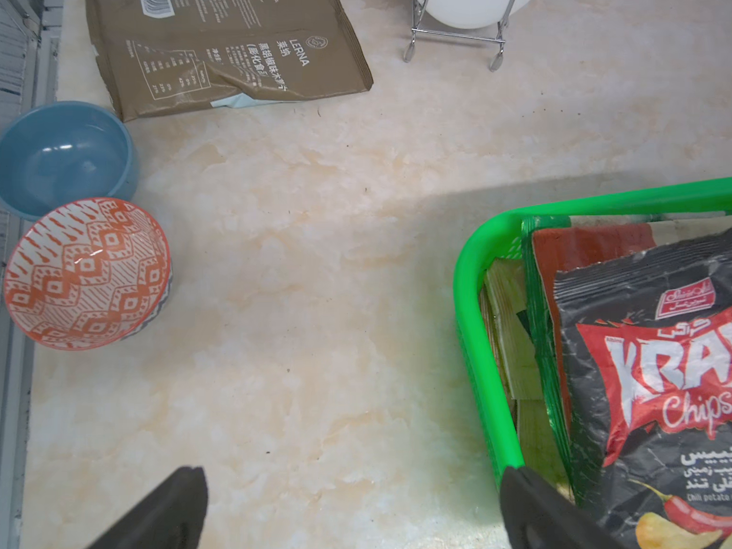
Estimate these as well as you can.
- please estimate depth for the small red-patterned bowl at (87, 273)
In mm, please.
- 258 mm, roughly.
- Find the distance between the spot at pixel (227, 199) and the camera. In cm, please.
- Its depth is about 31.7 cm.
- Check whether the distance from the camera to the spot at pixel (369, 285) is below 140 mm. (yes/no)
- no
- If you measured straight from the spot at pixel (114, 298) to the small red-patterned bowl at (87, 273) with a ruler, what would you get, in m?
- Around 0.029 m, point to point.
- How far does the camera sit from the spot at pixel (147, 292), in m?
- The depth is 0.264 m.
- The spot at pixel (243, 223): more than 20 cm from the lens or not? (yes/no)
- yes
